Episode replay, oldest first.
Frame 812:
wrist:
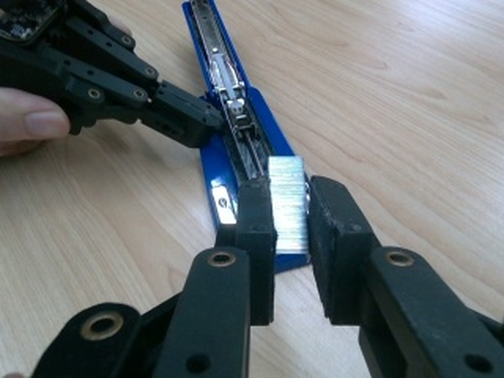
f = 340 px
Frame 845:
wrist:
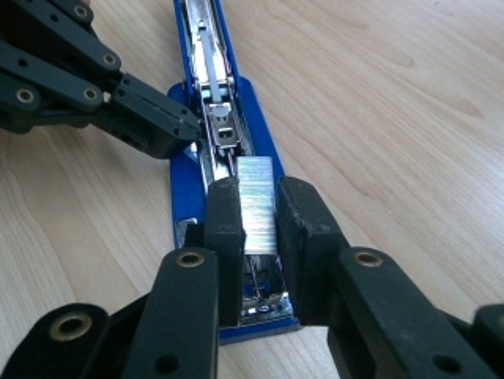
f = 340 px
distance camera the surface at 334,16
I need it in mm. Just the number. 242
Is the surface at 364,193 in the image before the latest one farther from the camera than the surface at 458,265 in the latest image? yes
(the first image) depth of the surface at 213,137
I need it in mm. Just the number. 214
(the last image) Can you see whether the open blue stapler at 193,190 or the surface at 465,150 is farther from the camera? surface at 465,150
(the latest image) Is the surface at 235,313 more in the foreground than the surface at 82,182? yes
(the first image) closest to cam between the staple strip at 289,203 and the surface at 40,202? staple strip at 289,203
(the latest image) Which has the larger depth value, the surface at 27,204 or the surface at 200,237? surface at 27,204
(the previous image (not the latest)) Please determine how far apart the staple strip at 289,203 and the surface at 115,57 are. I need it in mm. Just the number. 137
